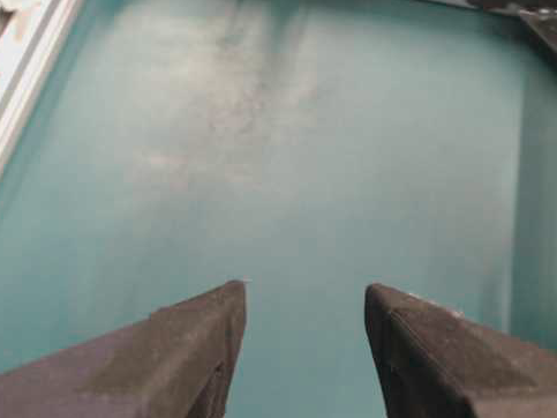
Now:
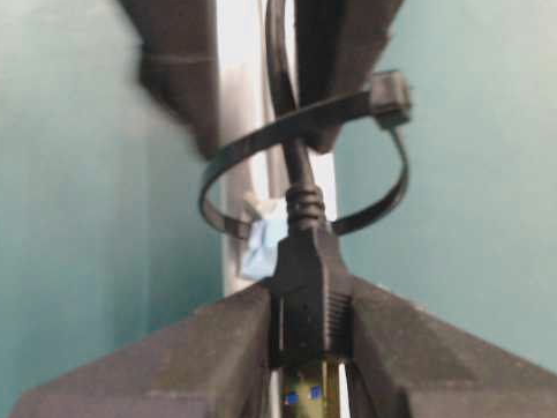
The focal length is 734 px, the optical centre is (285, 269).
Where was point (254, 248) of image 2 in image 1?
out of view
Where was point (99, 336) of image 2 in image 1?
hidden
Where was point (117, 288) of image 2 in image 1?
hidden
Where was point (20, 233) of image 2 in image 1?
[420, 292]
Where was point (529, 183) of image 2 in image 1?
out of view
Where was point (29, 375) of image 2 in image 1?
hidden
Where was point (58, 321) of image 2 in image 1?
hidden
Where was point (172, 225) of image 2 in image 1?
[527, 310]
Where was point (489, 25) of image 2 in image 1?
out of view
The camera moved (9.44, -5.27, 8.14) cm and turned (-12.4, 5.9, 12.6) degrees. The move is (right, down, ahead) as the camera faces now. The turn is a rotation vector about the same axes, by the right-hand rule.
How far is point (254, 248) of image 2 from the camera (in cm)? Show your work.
In image 1: out of view, so can't triangulate
Estimated depth ~ 18.0 cm
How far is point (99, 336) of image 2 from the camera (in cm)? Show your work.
In image 1: hidden, so can't triangulate
Estimated depth ~ 20.6 cm
